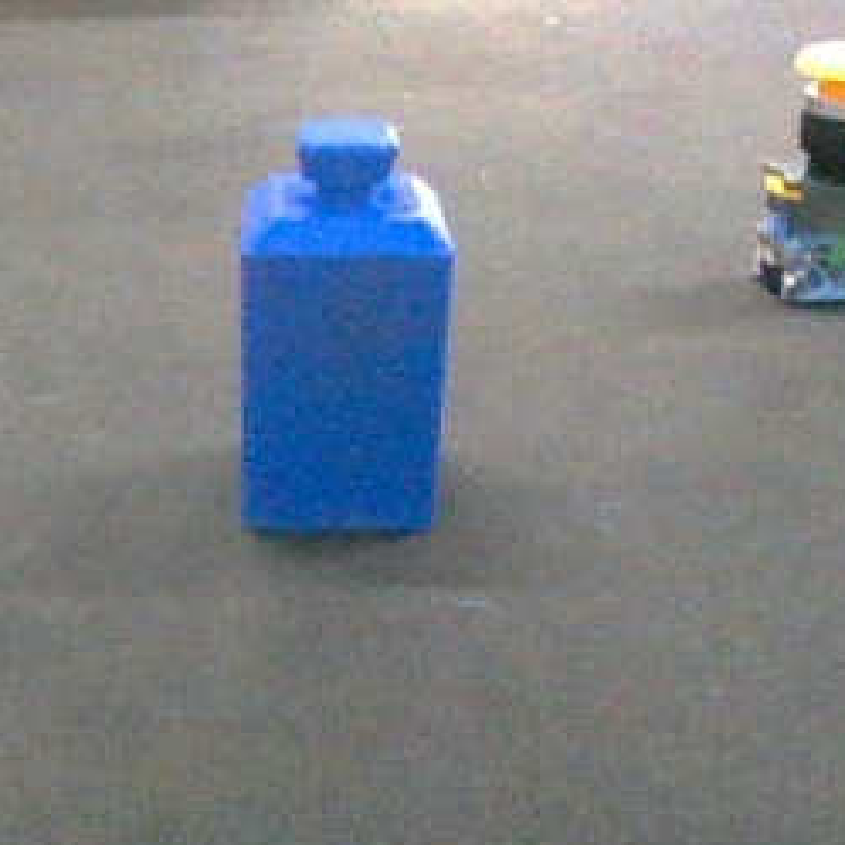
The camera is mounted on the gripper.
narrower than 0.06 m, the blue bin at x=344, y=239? yes
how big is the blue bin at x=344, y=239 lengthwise about 3.7 in
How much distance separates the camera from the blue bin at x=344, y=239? about 11.5 in
